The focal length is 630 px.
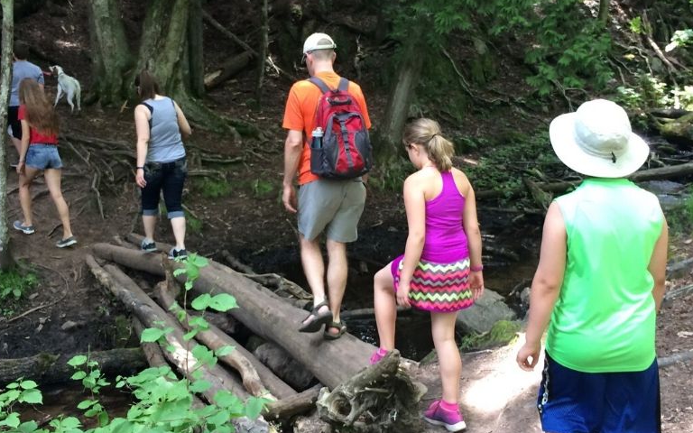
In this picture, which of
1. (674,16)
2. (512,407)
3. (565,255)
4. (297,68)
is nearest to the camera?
(565,255)

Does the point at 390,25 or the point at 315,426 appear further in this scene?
the point at 390,25

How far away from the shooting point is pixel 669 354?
4.56 meters

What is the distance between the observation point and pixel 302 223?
4.29m

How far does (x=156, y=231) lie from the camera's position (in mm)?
8747

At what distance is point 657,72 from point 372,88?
26.7ft

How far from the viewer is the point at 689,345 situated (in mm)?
4620

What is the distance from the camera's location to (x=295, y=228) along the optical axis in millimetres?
9728

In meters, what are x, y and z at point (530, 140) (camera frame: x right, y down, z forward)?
(4.29, -1.78, 14.79)

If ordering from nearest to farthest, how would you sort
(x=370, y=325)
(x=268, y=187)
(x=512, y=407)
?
(x=512, y=407)
(x=370, y=325)
(x=268, y=187)

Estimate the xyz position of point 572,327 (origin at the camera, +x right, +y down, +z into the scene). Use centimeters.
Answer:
(89, 44, 249)

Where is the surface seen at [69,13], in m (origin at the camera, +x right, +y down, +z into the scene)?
(-6.83, -4.99, 15.61)

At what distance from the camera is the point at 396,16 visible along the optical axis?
11.4 m

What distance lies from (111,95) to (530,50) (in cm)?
732

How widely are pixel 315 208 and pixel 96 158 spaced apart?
249 inches

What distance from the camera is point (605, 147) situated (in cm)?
244

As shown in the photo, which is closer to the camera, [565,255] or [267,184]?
[565,255]

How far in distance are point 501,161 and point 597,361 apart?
11.1 meters

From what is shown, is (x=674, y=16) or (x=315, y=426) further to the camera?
(x=674, y=16)

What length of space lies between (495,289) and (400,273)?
492cm

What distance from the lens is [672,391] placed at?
4.09 meters

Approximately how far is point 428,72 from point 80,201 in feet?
31.4

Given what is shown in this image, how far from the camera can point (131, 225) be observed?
28.1ft
